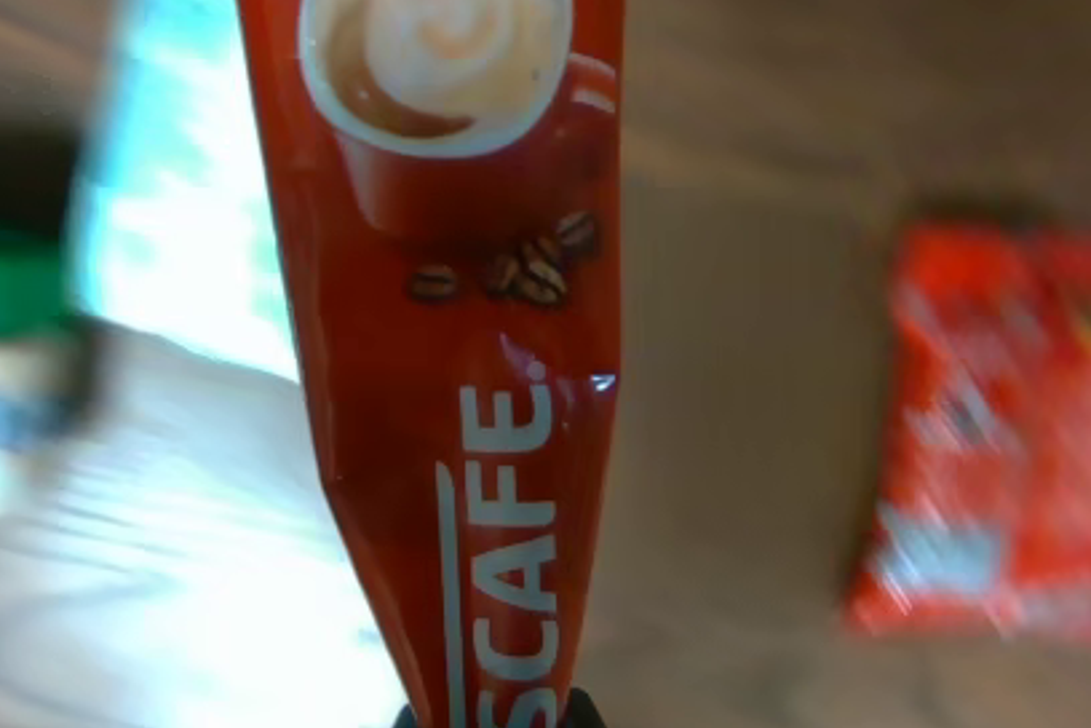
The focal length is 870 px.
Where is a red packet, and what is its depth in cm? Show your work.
Position in the image: (1036, 319)
Edge pixels: (992, 631), (1046, 238)
Size in the image = √((1046 - 992)² + (631 - 238)²) = 397 px
Actual size ≈ 15.2 cm
Depth = focal length · actual size / size in the image = 870 · 15.2 / 397 = 33.3 cm
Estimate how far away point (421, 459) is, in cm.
6.8
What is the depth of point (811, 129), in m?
0.300
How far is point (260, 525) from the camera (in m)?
0.337
